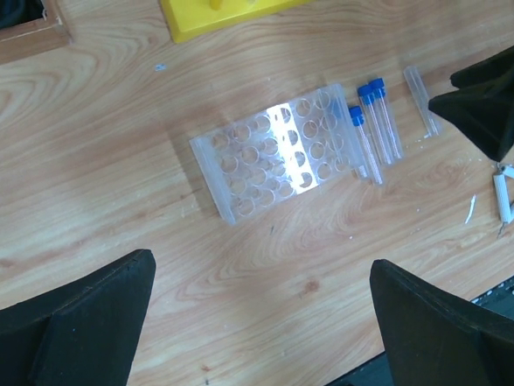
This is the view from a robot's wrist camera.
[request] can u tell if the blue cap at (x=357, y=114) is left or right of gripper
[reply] right
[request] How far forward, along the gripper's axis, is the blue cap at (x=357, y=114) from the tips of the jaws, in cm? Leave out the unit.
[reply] 22.0
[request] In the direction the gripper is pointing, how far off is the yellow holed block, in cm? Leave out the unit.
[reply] 22.2
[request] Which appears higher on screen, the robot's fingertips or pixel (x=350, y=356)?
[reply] The robot's fingertips
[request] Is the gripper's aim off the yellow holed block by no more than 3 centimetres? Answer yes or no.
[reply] No
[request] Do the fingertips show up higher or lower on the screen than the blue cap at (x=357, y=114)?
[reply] Lower
